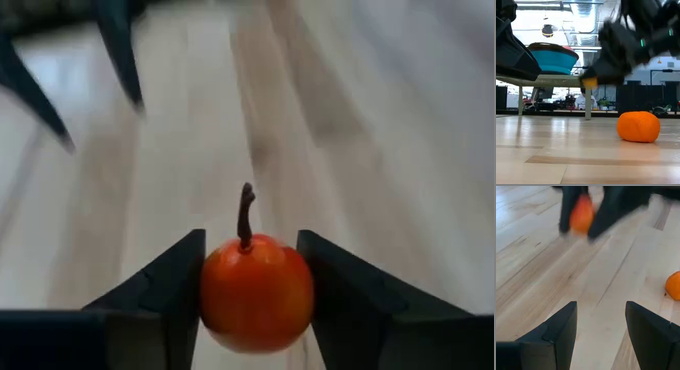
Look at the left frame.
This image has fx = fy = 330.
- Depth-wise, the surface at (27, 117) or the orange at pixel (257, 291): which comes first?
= orange at pixel (257, 291)
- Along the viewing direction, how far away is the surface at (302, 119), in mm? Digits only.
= 241
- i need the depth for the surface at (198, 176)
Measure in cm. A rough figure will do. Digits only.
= 22
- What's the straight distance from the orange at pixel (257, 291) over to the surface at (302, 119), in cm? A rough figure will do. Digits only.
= 18
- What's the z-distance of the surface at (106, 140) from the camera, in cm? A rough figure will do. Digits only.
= 26
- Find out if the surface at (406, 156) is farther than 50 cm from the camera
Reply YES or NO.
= NO
